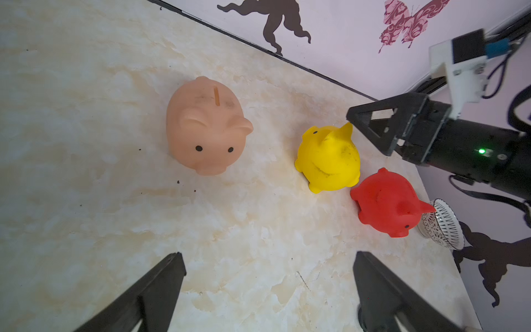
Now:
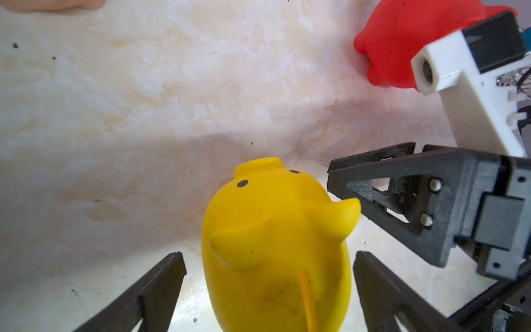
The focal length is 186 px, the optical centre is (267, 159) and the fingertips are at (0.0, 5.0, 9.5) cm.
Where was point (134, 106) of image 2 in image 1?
[230, 226]
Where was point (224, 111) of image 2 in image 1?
[278, 234]
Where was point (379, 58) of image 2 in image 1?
[366, 210]
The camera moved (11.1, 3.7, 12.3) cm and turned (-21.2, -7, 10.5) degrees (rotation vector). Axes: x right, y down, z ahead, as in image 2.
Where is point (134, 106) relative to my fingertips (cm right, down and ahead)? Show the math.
Same point in image 1: (230, 226)
Lens distortion: small
With the camera's turn undone = (230, 226) rotated by (21.2, 7, -10.5) degrees = (261, 157)
Parallax in x = 261 - 134 = 127 px
Pixels from centre = 261 - 267 = -6 px
Depth = (focal length · move right - pixels from centre · move ahead) / parallax = (186 · 11.1 - (-6) · 12.3) / 127 = (2064.6 - (-73.8)) / 127 = 2138.4 / 127 = 16.8 cm
Right of the camera ≈ -12.1 cm
Down from the camera ≈ -4.5 cm
Offset = (right, down, depth) - fingertips = (-12.1, -4.5, 16.8) - (0.0, 5.0, 9.5) = (-12.1, -9.5, 7.3) cm
Would the fingertips close on that exact spot? no
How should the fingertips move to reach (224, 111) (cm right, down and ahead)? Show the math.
Same point in image 1: (278, 234)
Lens distortion: small
With the camera's turn undone = (278, 234) rotated by (21.2, 7, -10.5) degrees = (306, 157)
Parallax in x = 306 - 224 = 82 px
Pixels from centre = 306 - 267 = 39 px
Depth = (focal length · move right - pixels from centre · move ahead) / parallax = (186 · 11.1 - 39 · 12.3) / 82 = (2064.6 - 479.7) / 82 = 1584.9 / 82 = 19.3 cm
Right of the camera ≈ -4.4 cm
Down from the camera ≈ -4.6 cm
Offset = (right, down, depth) - fingertips = (-4.4, -4.6, 19.3) - (0.0, 5.0, 9.5) = (-4.4, -9.6, 9.8) cm
Would the fingertips close on that exact spot? no
